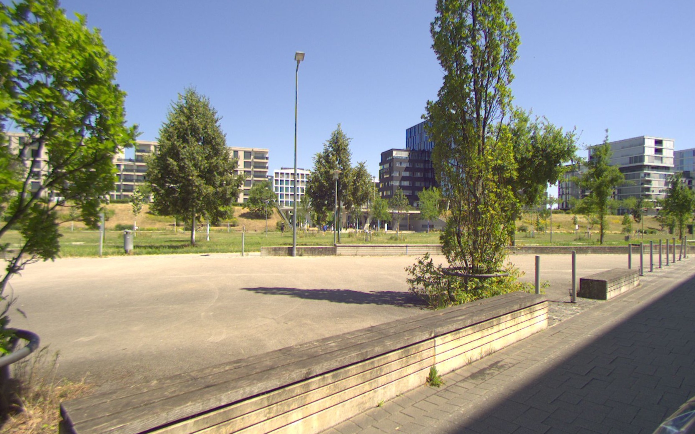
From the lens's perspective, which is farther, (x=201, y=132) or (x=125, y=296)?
(x=201, y=132)

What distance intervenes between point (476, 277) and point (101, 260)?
40.0 ft

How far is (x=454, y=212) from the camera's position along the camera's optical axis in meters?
7.57

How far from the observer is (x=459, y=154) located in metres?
7.52

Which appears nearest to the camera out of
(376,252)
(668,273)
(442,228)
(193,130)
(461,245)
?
(461,245)

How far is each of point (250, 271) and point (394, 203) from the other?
3683 centimetres

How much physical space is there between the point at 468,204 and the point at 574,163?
717 inches

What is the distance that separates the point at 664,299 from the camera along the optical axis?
27.1 ft

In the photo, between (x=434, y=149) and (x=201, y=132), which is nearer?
(x=434, y=149)

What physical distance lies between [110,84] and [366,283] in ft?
24.6

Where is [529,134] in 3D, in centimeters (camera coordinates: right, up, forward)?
(962, 421, 2205)

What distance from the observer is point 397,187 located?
4738cm

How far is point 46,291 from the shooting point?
28.4 feet

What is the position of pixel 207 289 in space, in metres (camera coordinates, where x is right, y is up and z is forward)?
(-3.04, -1.51, 8.89)

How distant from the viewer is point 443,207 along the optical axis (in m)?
7.75

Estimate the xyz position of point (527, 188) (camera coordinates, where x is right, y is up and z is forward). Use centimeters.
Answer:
(1031, 154, 2382)

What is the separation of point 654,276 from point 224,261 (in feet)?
42.4

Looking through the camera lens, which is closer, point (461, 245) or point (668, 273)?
point (461, 245)

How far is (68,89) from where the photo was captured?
257 cm

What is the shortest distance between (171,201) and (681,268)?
21145 millimetres

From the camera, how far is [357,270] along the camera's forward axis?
1222 cm

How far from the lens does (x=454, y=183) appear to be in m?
7.99

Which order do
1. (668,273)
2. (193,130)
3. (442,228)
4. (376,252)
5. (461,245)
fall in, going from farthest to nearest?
(193,130), (376,252), (668,273), (442,228), (461,245)
